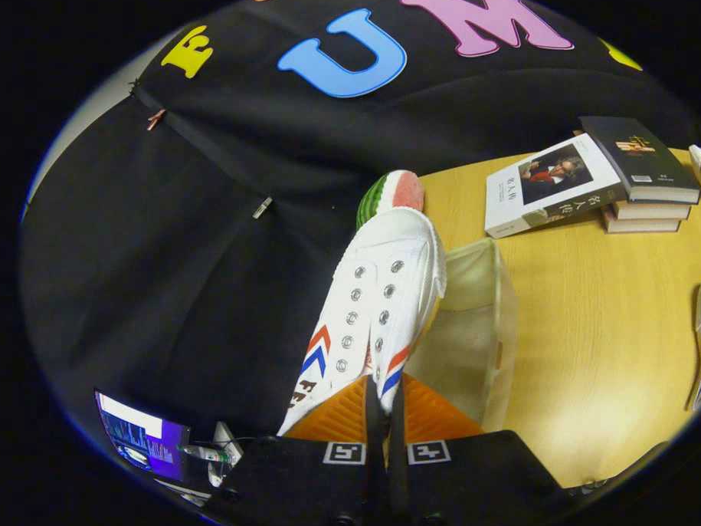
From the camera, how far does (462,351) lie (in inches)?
13.48

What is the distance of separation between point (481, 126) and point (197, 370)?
52.09 inches

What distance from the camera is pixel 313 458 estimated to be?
5.6 cm

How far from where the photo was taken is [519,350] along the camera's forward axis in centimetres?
28.5

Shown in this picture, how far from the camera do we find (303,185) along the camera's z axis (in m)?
0.978

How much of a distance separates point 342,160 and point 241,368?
97.3cm

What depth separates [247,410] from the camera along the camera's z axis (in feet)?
2.635

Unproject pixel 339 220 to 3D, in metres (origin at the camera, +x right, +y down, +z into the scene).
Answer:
(-0.051, -0.218, 1.113)

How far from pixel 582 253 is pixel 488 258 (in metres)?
0.223

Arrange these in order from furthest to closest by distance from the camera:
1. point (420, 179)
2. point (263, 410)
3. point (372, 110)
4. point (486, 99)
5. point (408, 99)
point (263, 410)
point (420, 179)
point (372, 110)
point (408, 99)
point (486, 99)

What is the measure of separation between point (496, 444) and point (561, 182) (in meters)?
0.433

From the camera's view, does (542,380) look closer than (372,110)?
Yes

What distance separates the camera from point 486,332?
331 mm

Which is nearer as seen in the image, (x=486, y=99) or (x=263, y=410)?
(x=486, y=99)

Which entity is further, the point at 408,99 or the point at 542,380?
the point at 408,99

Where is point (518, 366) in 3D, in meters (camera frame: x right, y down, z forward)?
(0.235, 0.170, 0.271)

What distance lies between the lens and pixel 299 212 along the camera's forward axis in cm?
110.2

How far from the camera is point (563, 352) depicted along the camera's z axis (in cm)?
23.2

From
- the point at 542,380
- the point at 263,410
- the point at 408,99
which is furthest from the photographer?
the point at 263,410

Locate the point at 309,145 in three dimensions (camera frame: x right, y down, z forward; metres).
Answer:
(-0.157, -0.475, 0.795)

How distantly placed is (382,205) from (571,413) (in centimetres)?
55.0

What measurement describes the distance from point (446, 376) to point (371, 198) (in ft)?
1.457

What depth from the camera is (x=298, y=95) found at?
61.7 cm
